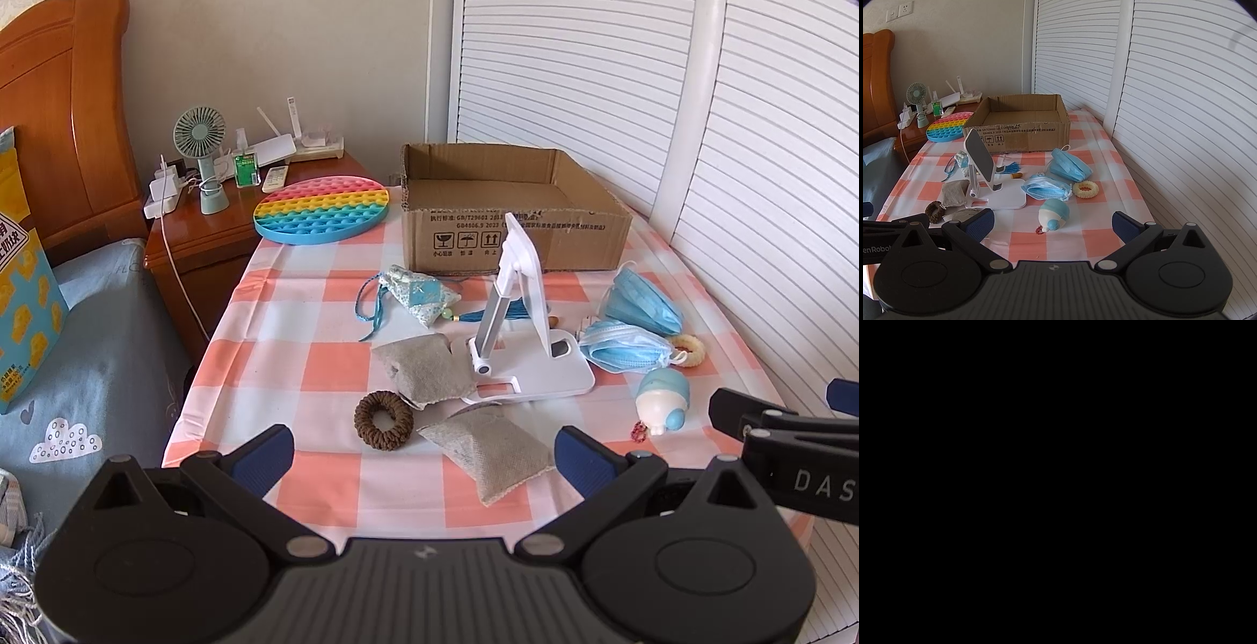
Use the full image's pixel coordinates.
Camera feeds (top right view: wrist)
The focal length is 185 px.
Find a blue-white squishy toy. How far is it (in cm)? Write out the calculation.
Position in the image: (1054, 214)
Edge pixels: (1038, 215), (1069, 215)
Apparent span = 1069 − 1038 = 31 px
True span ≈ 4.6 cm
Depth = focal length × true span ÷ apparent span = 185 × 4.6 ÷ 31 = 27.5 cm
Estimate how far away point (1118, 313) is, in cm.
3.5
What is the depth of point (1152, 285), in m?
0.042
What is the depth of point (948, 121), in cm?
56.0
